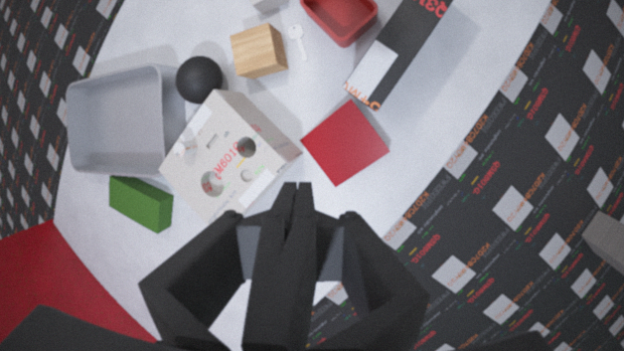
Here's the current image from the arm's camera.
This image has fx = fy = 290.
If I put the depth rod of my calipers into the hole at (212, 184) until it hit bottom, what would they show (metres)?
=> Roughly 0.021 m.
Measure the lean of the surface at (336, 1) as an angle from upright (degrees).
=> Roughly 90°.
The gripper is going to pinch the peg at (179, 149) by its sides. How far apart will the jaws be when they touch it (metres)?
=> Roughly 0.016 m.
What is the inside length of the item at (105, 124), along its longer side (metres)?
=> Roughly 0.253 m.
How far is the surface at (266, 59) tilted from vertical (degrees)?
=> Roughly 89°.
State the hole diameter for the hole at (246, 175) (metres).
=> Roughly 0.016 m.
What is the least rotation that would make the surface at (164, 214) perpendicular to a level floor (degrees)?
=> Roughly 0°.
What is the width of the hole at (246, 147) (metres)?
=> Roughly 0.024 m.
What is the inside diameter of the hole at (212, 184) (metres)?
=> Roughly 0.033 m.
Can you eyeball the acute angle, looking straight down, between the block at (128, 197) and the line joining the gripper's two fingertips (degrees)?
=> Roughly 16°.
